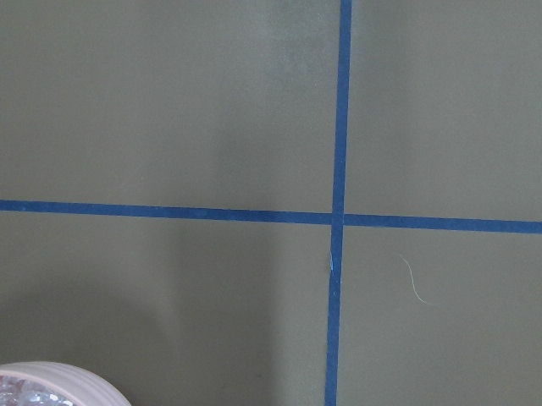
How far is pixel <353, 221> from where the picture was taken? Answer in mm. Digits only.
340
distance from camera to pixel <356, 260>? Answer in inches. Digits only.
13.3
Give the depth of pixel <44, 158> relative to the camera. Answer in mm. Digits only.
366
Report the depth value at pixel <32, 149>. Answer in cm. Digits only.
36.7
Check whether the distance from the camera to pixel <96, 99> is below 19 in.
Yes.
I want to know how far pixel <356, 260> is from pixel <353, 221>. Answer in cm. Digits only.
3.4
